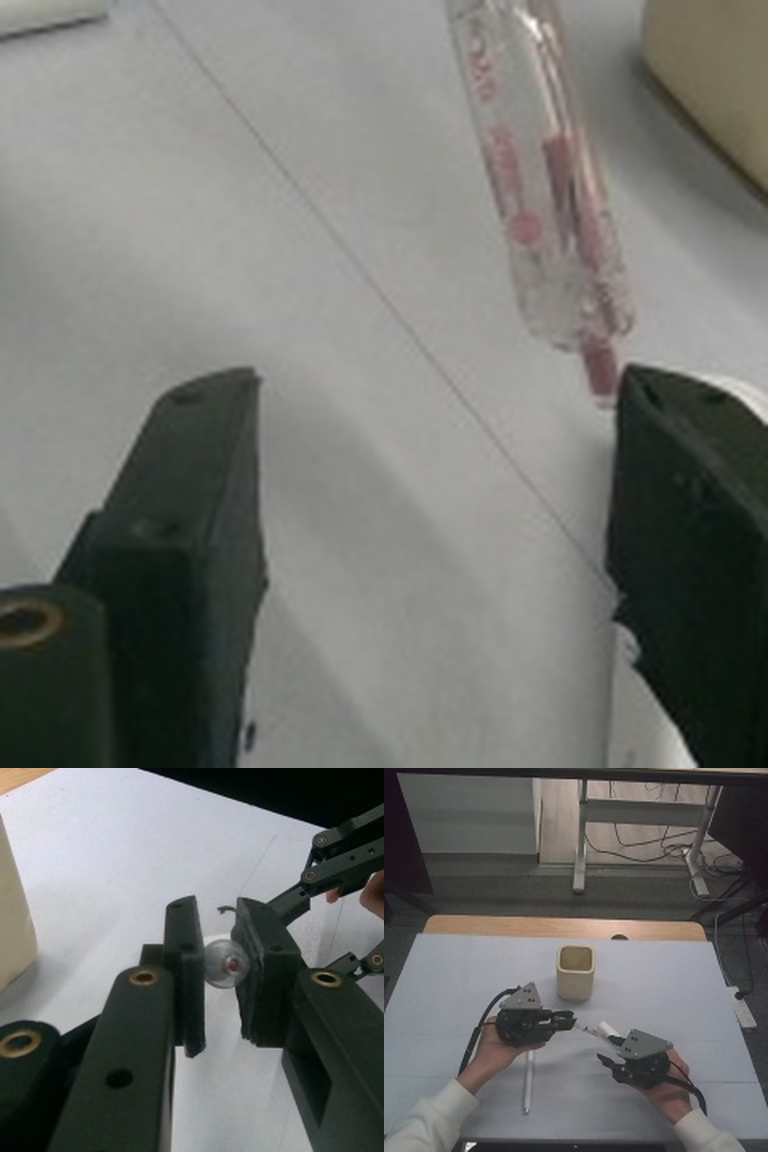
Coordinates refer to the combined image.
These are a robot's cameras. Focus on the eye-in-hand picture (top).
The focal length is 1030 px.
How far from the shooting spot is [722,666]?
81 mm

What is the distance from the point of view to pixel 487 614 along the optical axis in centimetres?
16.0

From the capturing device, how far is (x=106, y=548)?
71 mm

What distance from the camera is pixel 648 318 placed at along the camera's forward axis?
0.685ft

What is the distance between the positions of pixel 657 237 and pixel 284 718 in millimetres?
134

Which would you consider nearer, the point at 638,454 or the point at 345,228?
the point at 638,454

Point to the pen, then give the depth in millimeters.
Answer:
[520, 115], 116 millimeters

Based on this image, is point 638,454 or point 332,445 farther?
point 332,445

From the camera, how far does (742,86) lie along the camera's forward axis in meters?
0.229

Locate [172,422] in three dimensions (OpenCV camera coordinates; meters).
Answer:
(-0.019, 0.003, 0.091)

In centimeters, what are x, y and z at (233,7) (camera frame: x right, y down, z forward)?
(-3.5, -8.7, 23.5)

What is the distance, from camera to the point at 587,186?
0.121 meters

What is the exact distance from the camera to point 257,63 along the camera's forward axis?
0.739 ft

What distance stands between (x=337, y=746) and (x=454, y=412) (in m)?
0.063

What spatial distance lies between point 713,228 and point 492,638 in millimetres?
118

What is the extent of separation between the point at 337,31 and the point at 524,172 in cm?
13.7

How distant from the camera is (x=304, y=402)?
6.90 inches

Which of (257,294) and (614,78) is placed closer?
(257,294)
